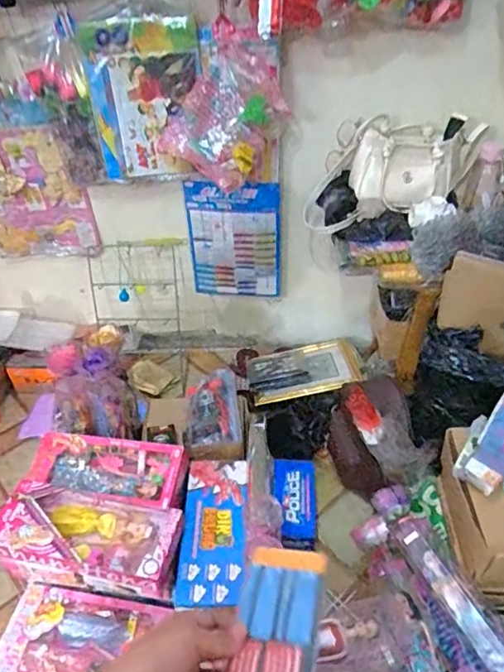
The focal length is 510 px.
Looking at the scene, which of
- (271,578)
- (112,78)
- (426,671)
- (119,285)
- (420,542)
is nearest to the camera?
(271,578)

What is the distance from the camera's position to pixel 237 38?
1062 millimetres

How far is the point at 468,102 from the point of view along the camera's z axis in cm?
115.2

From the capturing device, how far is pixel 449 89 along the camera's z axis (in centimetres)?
113.4

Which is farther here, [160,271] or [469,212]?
[160,271]

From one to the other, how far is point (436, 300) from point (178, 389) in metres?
0.797

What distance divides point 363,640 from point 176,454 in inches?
18.90

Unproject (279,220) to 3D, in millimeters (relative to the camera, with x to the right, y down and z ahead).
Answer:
(70, -298, 1343)

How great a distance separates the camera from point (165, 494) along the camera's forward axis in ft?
3.249

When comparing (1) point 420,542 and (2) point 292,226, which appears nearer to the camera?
(1) point 420,542

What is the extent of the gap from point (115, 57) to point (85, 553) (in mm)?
994

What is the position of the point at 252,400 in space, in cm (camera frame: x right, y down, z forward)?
(0.0, 18.1, 141.0)

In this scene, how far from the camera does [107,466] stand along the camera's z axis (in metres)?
1.093

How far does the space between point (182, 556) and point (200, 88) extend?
3.188 ft

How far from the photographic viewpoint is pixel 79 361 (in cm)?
110.2

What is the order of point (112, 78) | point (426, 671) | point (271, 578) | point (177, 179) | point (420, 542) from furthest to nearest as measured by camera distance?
1. point (177, 179)
2. point (112, 78)
3. point (420, 542)
4. point (426, 671)
5. point (271, 578)

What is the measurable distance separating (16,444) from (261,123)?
1061 millimetres

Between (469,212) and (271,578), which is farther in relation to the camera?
(469,212)

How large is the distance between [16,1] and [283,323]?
100.7cm

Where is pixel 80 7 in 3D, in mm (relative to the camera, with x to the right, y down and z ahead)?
(-341, -653, 1044)

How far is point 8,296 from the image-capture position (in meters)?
1.602

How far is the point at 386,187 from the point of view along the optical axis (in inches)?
46.27

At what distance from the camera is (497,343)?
1000 mm
